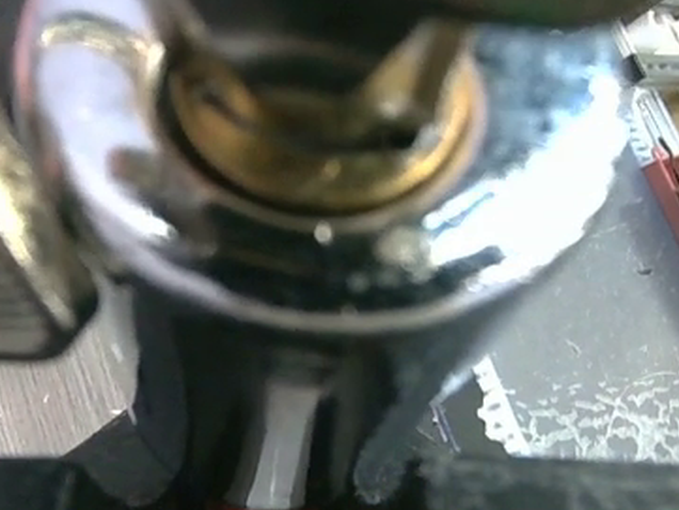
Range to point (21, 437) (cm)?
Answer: Roughly 30.3 centimeters.
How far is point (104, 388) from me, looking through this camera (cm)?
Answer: Roughly 33.4 centimeters.
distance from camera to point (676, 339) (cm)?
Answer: Roughly 66.6 centimeters.
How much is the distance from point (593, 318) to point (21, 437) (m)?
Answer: Roughly 0.447 meters.
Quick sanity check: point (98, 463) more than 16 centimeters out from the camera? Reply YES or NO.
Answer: NO.
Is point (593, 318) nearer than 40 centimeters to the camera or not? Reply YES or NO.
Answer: NO.
